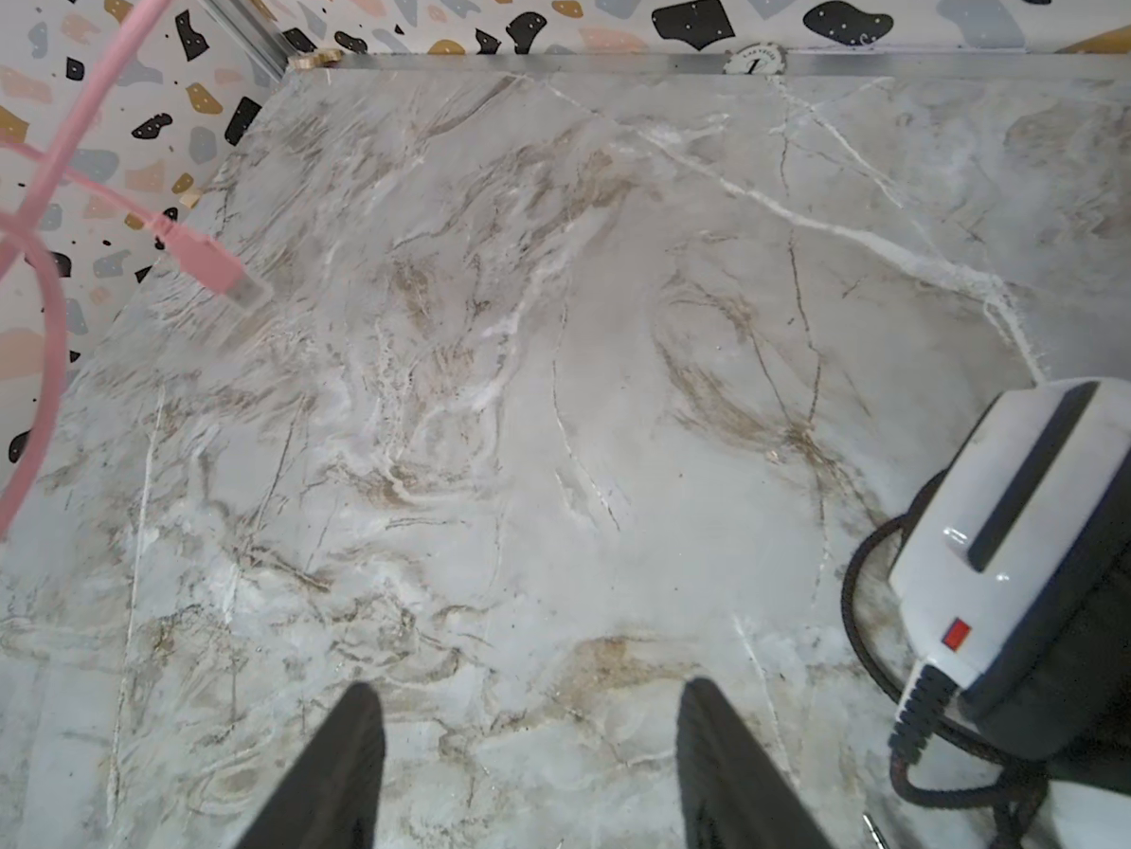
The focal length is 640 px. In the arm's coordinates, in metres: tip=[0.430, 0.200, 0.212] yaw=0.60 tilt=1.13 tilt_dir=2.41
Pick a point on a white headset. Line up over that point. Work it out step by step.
White headset: at (1062, 537)
Going straight down, the gripper lands at: (756, 775)
Gap right in the image ~ 0.096 m
Gap up in the image ~ 0.037 m
Image right, in the arm's axes = (cos(yaw), sin(yaw)) = (cos(0.60), sin(0.60)) = (0.825, 0.565)
Image up, in the arm's axes = (-sin(yaw), cos(yaw)) = (-0.565, 0.825)
Move = gap right * image right + gap up * image up = 0.096 * (0.825, 0.565) + 0.037 * (-0.565, 0.825) = (0.058, 0.085) m
Goal = tip + move = (0.430, 0.200) + (0.058, 0.085) = (0.488, 0.285) m
Distance to move = sqrt(0.058**2 + 0.085**2) = 0.103 m
Lined up to begin with (within 0.02 m)? 0.103 >= 0.02, so no
